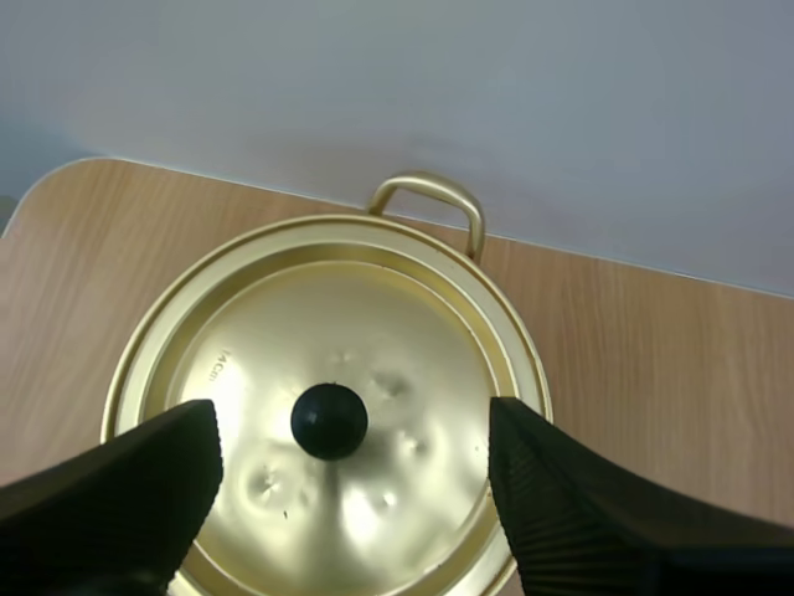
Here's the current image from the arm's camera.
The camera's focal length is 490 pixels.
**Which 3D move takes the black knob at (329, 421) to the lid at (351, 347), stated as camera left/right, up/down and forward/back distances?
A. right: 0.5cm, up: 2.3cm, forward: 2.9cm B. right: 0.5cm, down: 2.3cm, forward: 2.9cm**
A.

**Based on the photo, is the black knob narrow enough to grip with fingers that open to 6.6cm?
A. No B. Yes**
B.

